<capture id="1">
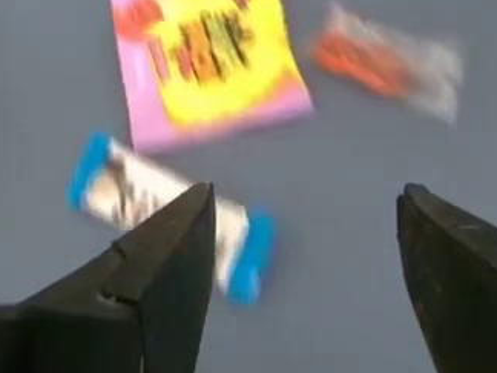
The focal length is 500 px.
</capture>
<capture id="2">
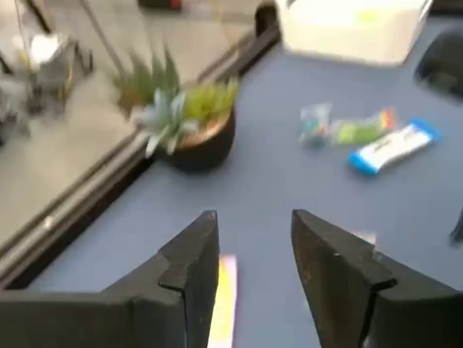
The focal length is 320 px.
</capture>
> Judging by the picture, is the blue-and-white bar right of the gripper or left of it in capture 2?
right
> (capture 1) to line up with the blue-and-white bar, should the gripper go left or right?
left
